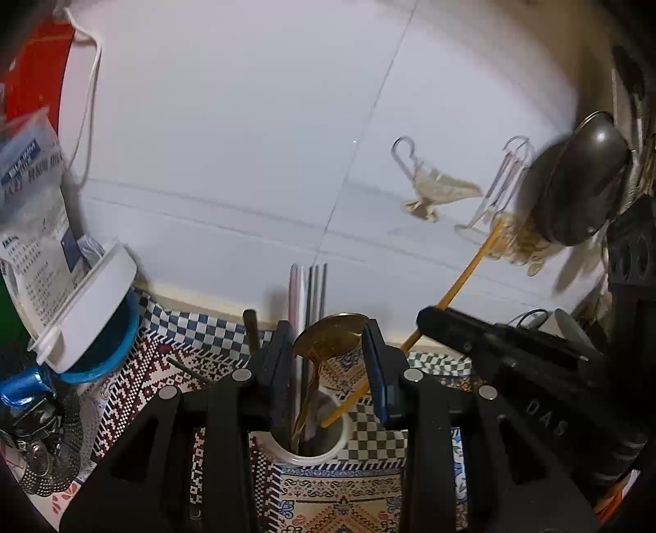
<question>What is the Euclidean distance between the spoon near (x=330, y=338) and the white wall near (x=246, y=144)? [inches]</question>
<answer>8.1</answer>
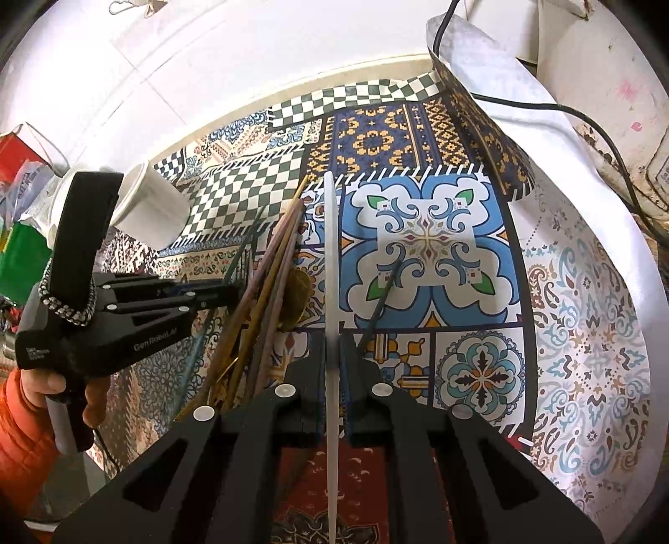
<question>What is the Euclidean distance between the white utensil near (x=333, y=260) and the spot at (x=133, y=156)? [inches]</question>
<answer>20.5</answer>
